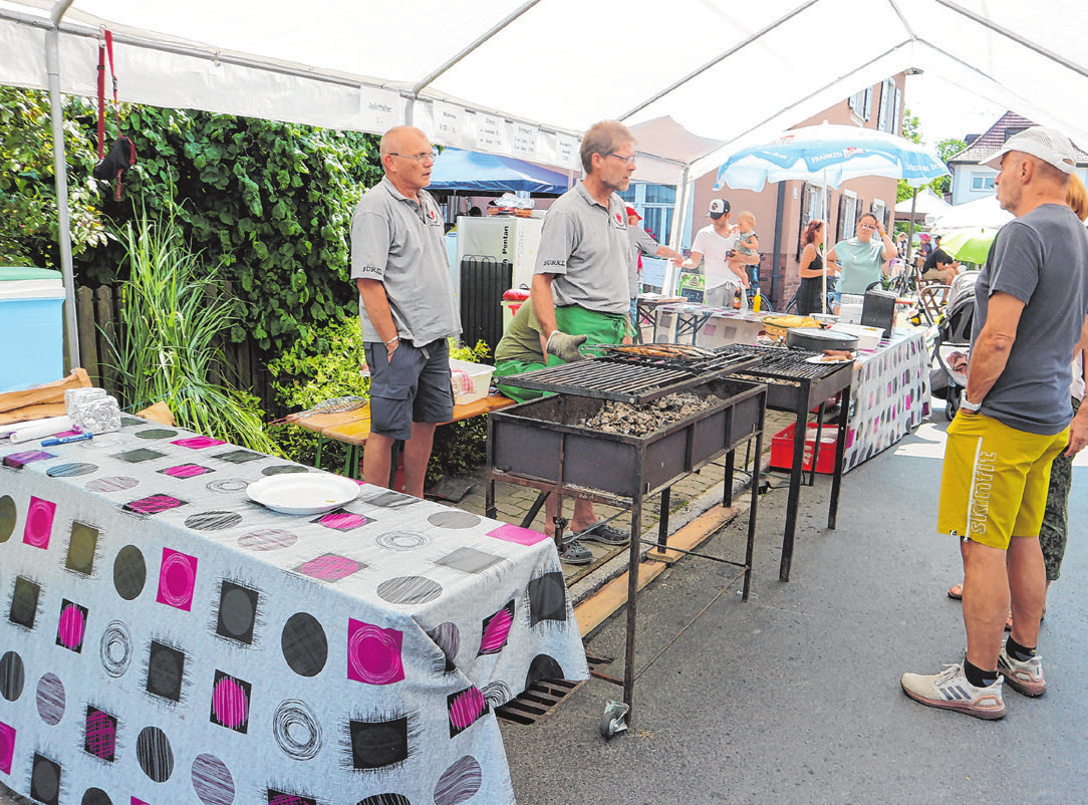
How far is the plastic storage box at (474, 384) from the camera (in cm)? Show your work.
Edge pixels: (465, 360), (465, 404)
Real size across the line of sight ≈ 27.3 cm
Size in pixels = 404 − 360 = 44 px
Focal length ≈ 800 px
Depth = focal length × real size / size in pixels = 800 × 27.3 / 44 = 496.4 cm
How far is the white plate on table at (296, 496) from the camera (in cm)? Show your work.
Edge pixels: (245, 491), (360, 491)
Real size across the line of sight ≈ 32.8 cm
Size in pixels = 360 − 245 = 115 px
Depth = focal length × real size / size in pixels = 800 × 32.8 / 115 = 228.2 cm
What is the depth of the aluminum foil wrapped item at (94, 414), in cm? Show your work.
Edge pixels: (67, 413), (120, 413)
Real size across the line of sight ≈ 18.5 cm
Size in pixels = 120 − 67 = 53 px
Depth = focal length × real size / size in pixels = 800 × 18.5 / 53 = 279.2 cm
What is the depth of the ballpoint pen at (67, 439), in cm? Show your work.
Edge pixels: (40, 442), (92, 433)
Real size across the line of sight ≈ 17.7 cm
Size in pixels = √((92 − 40)² + (442 − 433)²) = 53 px
Depth = focal length × real size / size in pixels = 800 × 17.7 / 53 = 267.2 cm
